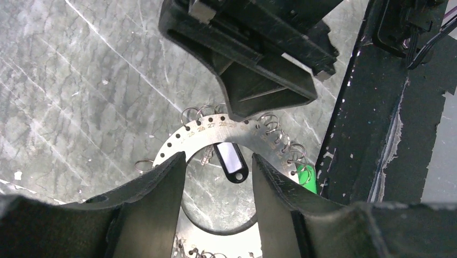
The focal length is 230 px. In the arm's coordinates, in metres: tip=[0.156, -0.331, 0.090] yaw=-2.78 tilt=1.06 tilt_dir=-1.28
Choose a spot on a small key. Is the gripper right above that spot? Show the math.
Small key: at (210, 149)
Spot straight below the gripper: (211, 161)
Offset right in the picture ≈ -0.002 m
Offset up in the picture ≈ 0.012 m
Picture right, in the arm's axes = (cos(yaw), sin(yaw)) = (cos(-2.78), sin(-2.78)) = (-0.935, -0.354)
Picture up, in the arm's axes = (-sin(yaw), cos(yaw)) = (0.354, -0.935)
Move = offset right × picture right + offset up × picture up = -0.002 × (-0.935, -0.354) + 0.012 × (0.354, -0.935) = (0.006, -0.011) m
Target = tip + move = (0.156, -0.331) + (0.006, -0.011) = (0.162, -0.342) m
Length of the move = √(0.006² + (-0.011)²) = 0.013 m
Lined up (within 0.02 m)? 0.013 < 0.02, so yes
